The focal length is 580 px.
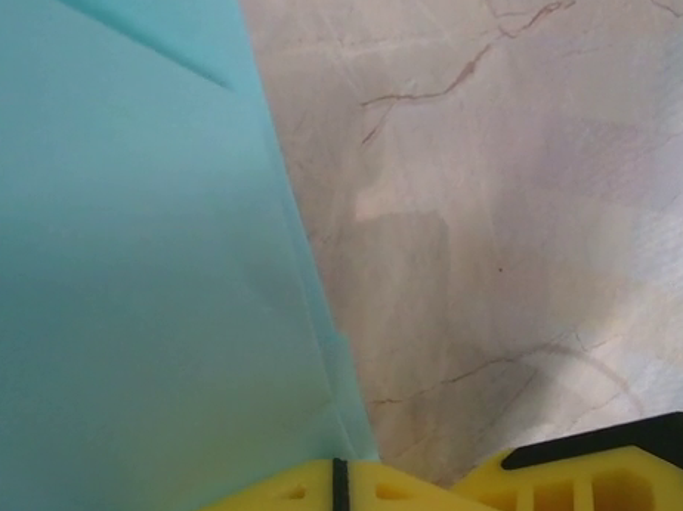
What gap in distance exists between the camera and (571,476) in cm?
10.6

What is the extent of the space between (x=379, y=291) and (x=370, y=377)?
0.61 inches

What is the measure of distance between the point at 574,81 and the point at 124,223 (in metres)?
0.096

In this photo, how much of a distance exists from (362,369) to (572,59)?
7.3cm

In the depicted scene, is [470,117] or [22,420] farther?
[470,117]

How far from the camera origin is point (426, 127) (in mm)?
89

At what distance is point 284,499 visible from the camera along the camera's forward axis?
7.5cm

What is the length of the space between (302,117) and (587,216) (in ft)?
0.307

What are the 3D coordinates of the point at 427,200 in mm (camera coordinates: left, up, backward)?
(-14, 9, -94)

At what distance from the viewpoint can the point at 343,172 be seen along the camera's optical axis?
8.0 centimetres

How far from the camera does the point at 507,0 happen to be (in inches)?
3.73

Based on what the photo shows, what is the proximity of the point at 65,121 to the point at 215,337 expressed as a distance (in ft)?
0.095

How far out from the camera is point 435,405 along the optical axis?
11.5 cm

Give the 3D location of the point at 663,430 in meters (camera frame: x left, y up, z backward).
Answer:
(-0.059, -0.032, -0.105)

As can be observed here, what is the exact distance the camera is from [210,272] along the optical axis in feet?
0.216

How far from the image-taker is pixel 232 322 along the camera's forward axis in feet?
0.229

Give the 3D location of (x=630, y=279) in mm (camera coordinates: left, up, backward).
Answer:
(-87, -7, -175)

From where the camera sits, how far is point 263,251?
2.77 inches

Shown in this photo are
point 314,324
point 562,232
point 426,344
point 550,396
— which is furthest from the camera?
point 550,396

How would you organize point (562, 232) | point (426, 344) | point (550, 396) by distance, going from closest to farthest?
point (426, 344) → point (562, 232) → point (550, 396)

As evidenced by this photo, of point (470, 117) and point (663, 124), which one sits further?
point (663, 124)

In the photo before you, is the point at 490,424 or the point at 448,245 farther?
the point at 490,424

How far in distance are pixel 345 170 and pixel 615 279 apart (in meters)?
0.117
